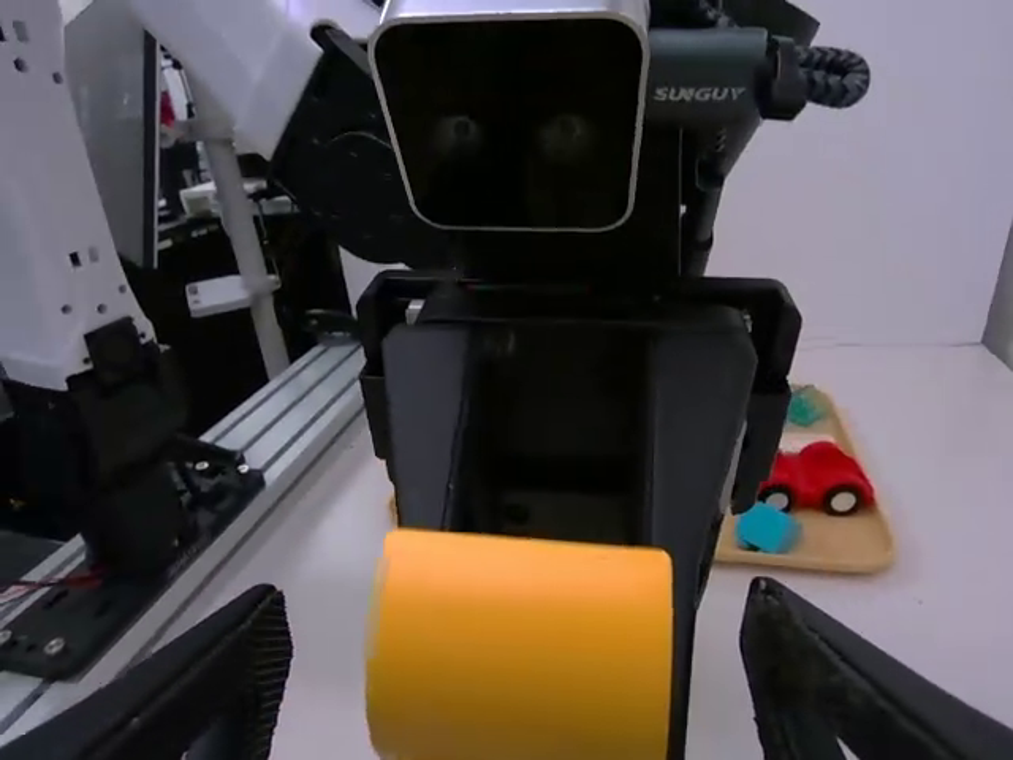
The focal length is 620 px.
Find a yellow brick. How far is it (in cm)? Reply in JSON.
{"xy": [523, 649], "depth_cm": 6.2}
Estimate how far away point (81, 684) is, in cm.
35.4
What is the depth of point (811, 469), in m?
0.481
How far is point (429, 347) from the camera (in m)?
0.122
